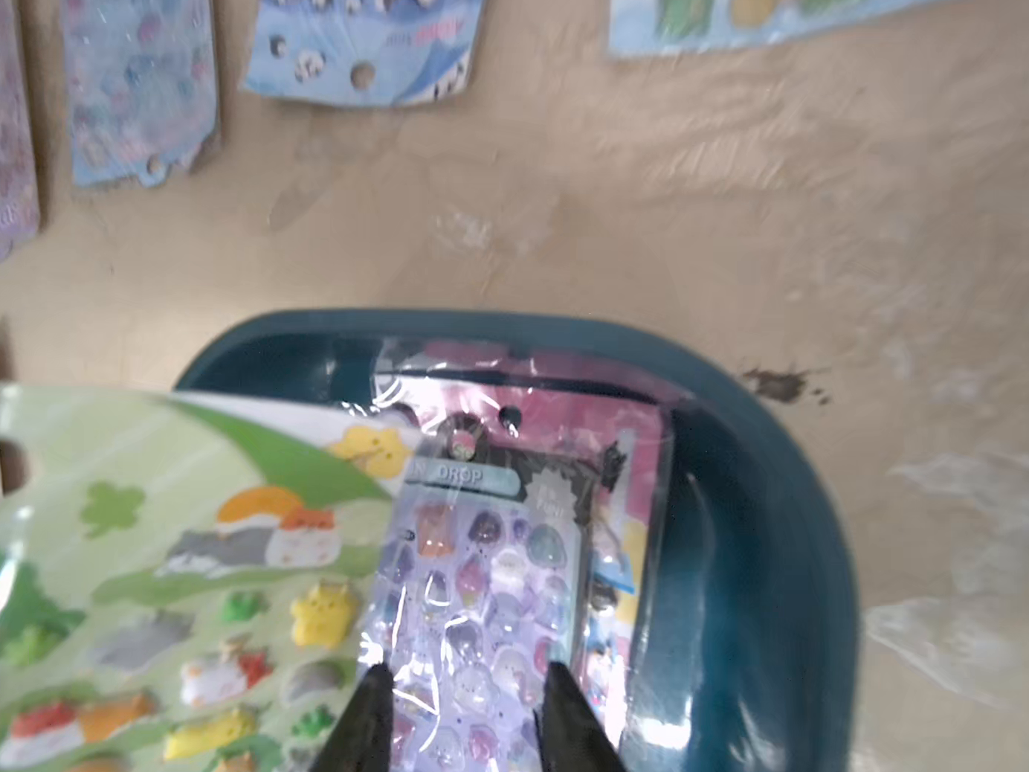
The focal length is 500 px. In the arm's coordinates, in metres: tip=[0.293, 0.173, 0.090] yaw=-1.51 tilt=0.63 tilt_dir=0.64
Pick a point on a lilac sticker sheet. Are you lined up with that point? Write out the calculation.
Lilac sticker sheet: at (479, 593)
Going straight down, the gripper lands at: (550, 602)
Error right in the image ~ -0.024 m
Error up in the image ~ -0.001 m
Image right, in the arm's axes = (cos(yaw), sin(yaw)) = (cos(-1.51), sin(-1.51)) = (0.061, -0.998)
Image up, in the arm's axes = (-sin(yaw), cos(yaw)) = (0.998, 0.061)
Move = error right * image right + error up * image up = -0.024 * (0.061, -0.998) + (-0.001) * (0.998, 0.061) = (-0.002, 0.024) m
Goal = tip + move = (0.293, 0.173) + (-0.002, 0.024) = (0.291, 0.197) m
Length of the move = sqrt((-0.002)**2 + 0.024**2) = 0.024 m
Lined up (within 0.02 m)? 0.024 >= 0.02, so no
